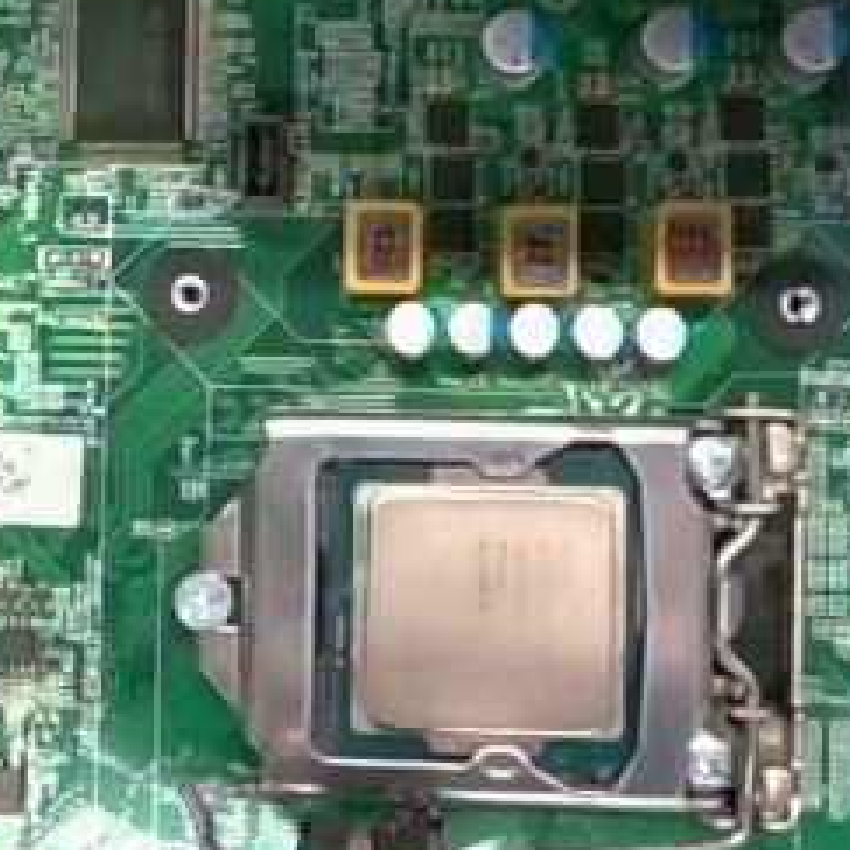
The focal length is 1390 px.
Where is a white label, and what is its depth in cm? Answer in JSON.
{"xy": [29, 470], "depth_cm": 17.4}
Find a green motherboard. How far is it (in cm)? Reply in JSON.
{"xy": [295, 120], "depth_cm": 17.5}
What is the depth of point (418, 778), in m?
0.166
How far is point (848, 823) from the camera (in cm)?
16.7
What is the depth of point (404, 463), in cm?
16.8
